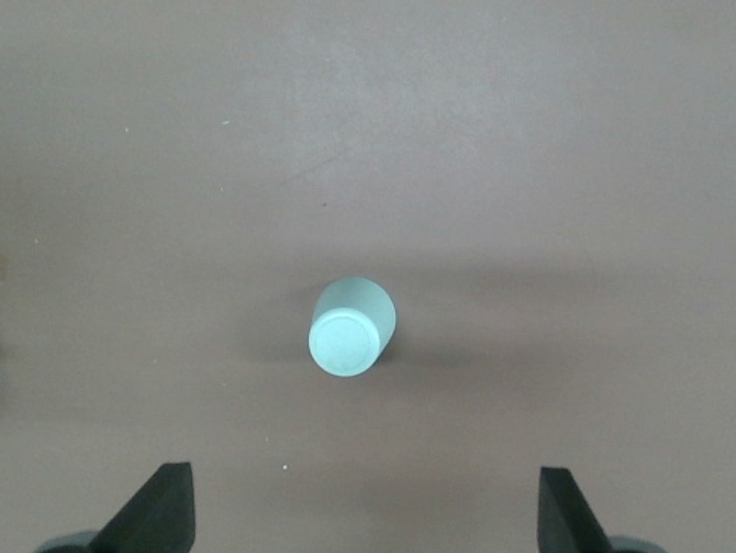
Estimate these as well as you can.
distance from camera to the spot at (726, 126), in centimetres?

It's 48.2 cm away.

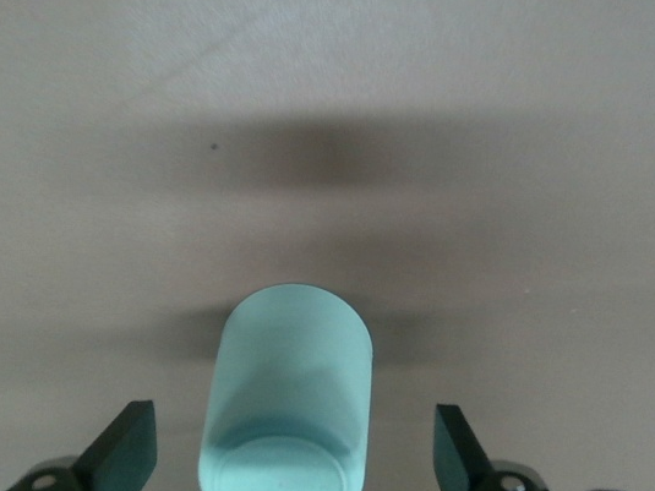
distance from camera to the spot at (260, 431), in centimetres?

It's 14.4 cm away.

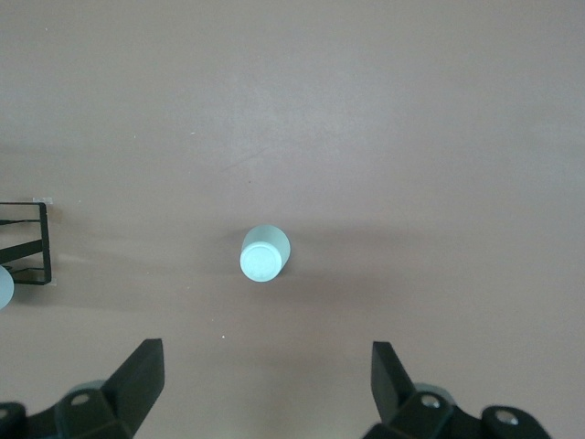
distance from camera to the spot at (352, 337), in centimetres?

It's 57.3 cm away.

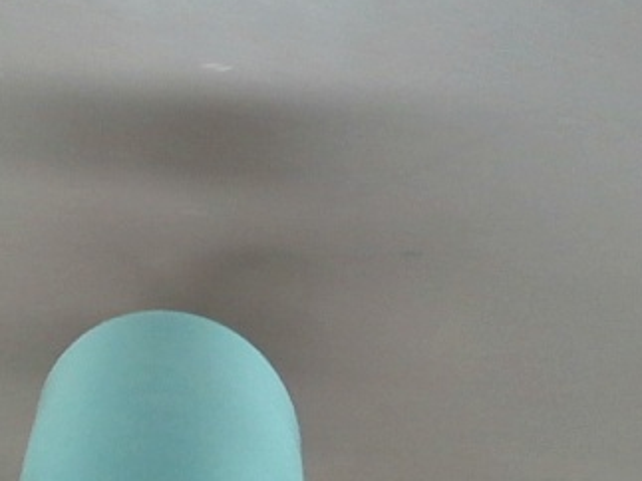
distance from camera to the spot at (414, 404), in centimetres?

It's 34.4 cm away.

